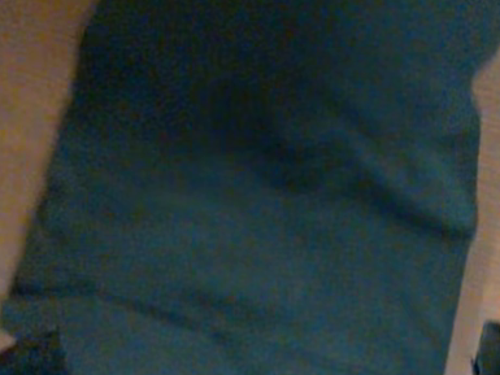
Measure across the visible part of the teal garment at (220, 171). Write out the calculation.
True size ≈ 19.7 cm
Edges: (57, 143), (474, 215)
Size in pixels = sqrt((474 - 57)^2 + (215 - 143)^2) = 423 px
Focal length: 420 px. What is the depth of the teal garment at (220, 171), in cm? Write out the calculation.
Depth = focal length * true size / size in pixels = 420 * 19.7 / 423 = 19.6 cm
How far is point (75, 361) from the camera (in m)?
0.20
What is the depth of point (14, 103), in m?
0.28
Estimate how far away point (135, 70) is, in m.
0.20
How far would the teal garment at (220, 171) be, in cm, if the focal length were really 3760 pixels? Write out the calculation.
Depth = focal length * true size / size in pixels = 3760 * 19.7 / 423 = 175.1 cm
